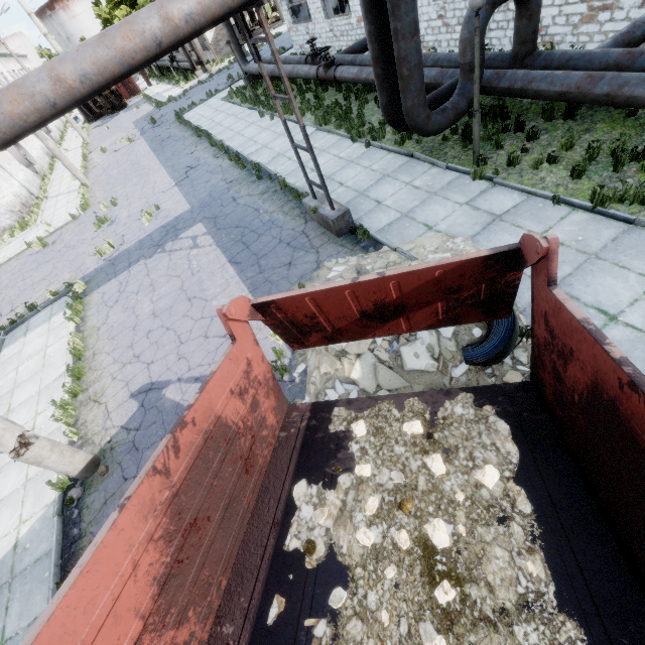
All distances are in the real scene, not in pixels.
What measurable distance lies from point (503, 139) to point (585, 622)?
1037 cm

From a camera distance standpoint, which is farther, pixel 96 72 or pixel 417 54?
pixel 417 54

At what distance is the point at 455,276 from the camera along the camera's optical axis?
3.35 meters

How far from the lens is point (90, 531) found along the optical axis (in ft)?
19.6

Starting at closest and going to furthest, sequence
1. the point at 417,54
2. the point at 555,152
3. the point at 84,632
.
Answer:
the point at 84,632
the point at 417,54
the point at 555,152

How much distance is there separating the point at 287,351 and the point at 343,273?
2334 millimetres

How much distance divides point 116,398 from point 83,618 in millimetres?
7320

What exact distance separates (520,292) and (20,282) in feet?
66.9

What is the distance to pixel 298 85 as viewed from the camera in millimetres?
18781

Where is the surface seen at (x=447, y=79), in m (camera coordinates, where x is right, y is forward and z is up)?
(3.82, 9.81, 7.41)

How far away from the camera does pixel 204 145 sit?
18656mm

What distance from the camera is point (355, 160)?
1117 cm

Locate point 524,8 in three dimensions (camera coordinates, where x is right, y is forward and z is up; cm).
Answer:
(502, 801, 780)

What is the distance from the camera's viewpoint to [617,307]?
514 cm

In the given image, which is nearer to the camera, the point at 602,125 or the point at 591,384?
the point at 591,384

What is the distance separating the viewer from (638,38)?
773 centimetres

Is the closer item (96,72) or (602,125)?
(96,72)

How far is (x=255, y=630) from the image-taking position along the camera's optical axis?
2.43 meters

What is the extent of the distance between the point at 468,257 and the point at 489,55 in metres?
10.3

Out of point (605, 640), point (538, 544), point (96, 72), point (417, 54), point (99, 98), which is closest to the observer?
point (605, 640)

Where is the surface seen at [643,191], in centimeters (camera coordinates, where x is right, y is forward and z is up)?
(595, 598, 242)

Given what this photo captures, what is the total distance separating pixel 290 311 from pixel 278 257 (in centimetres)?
558

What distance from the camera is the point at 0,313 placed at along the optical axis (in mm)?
13867
